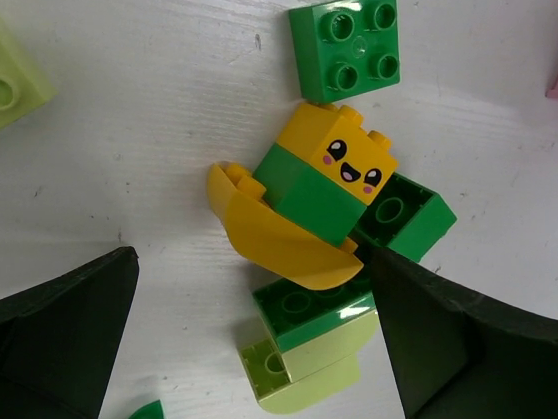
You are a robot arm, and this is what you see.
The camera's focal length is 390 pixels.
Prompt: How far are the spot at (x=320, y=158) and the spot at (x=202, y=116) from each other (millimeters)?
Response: It comes to 46mm.

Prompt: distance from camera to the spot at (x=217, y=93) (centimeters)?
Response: The spot at (x=217, y=93) sits about 14.0cm away.

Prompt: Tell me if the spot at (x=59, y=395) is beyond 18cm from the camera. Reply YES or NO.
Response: NO

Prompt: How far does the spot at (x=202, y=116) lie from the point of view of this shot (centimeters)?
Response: Around 14.1cm.

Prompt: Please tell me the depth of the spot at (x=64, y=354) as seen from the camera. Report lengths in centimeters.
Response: Around 9.7cm.

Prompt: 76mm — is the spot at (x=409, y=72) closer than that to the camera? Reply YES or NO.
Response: NO

